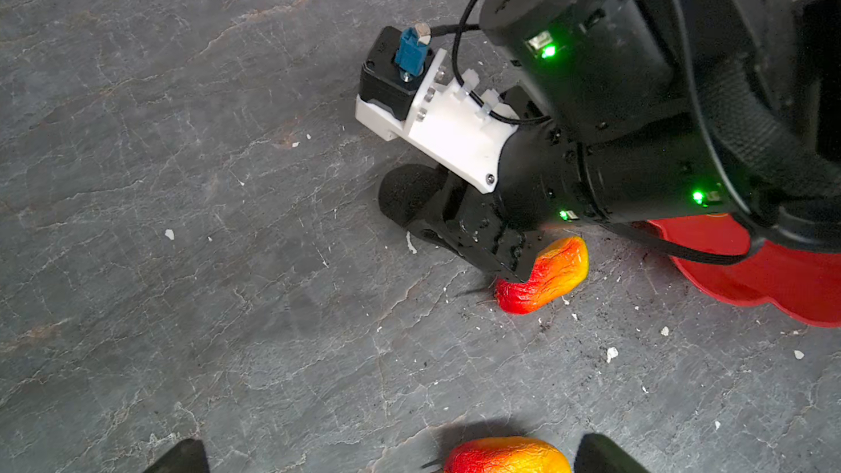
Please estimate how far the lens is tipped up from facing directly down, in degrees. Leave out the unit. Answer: 21
